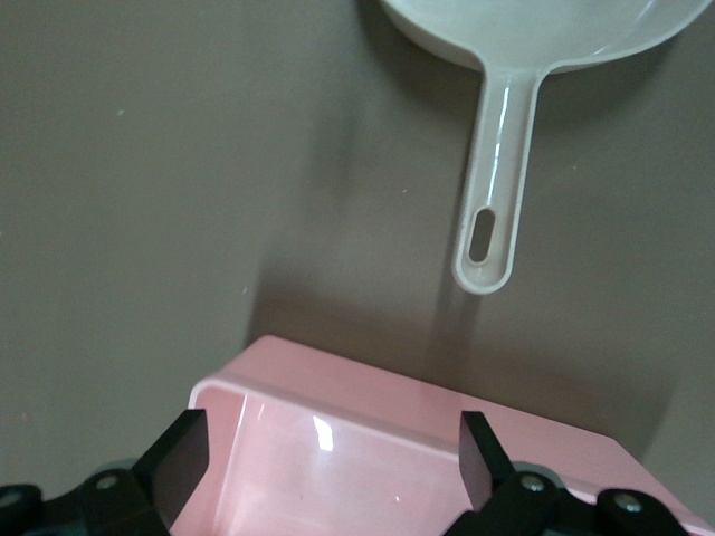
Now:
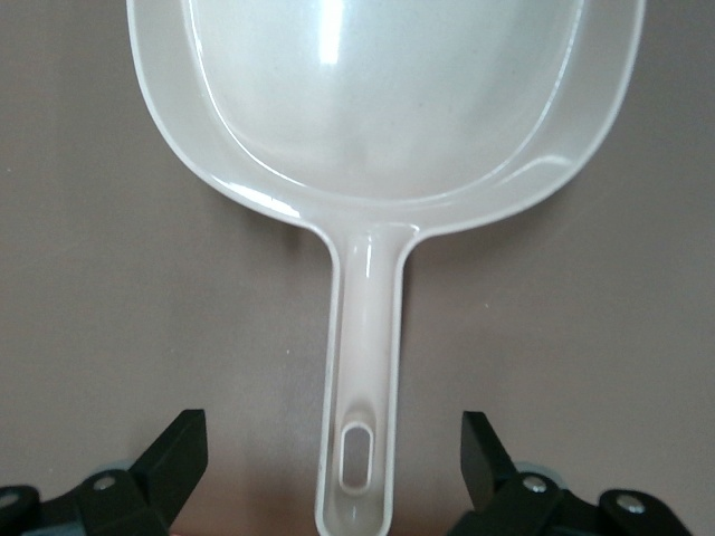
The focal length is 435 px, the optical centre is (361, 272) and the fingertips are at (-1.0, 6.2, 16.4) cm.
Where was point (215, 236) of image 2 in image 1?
[357, 80]
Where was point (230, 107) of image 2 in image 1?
out of view
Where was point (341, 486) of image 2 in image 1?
[468, 258]
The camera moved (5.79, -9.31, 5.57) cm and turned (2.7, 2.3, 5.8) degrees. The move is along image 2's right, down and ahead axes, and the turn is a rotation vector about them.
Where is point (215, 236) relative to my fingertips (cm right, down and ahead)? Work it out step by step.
Same point in image 1: (357, 80)
Lens distortion: small
Corrected for the turn = (357, 80) rotated by (-2.7, -2.3, -5.8) degrees = (322, 106)
Parallax in y = 106 - 236 = -130 px
Pixels from centre = 106 - 272 = -166 px
Depth = (focal length * move down - pixels from centre * move ahead) / parallax = (435 * (-9.31) - (-166) * 5.57) / (-130) = (-4049.85 - (-924.62)) / (-130) = -3125.23 / (-130) = 24.0 cm
Right of the camera = (x - centre x) * depth / focal length = (215 - 361) * 24.0 / 435 = -8.1 cm
Down from the camera = (y - centre y) * depth / focal length = (236 - 272) * 24.0 / 435 = -2.0 cm
From the fingertips = (right, down, depth) - fingertips = (-8.1, -2.0, 24.0) - (-1.0, 6.2, 16.4) = (-7.1, -8.2, 7.6) cm
If I closed now, would that point be between the fingertips? no
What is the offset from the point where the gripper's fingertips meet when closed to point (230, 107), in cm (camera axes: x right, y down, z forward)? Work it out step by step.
Same point in image 1: out of view, so can't triangulate
Depth by eye ~ 23.0 cm
Right of the camera = (x - centre x) * depth / focal length = (230 - 361) * 23.0 / 435 = -6.9 cm
Down from the camera = (y - centre y) * depth / focal length = (107 - 272) * 23.0 / 435 = -8.7 cm
From the fingertips = (right, down, depth) - fingertips = (-6.9, -8.7, 23.0) - (-1.0, 6.2, 16.4) = (-5.9, -14.9, 6.6) cm
If I closed now, would that point be between the fingertips? no
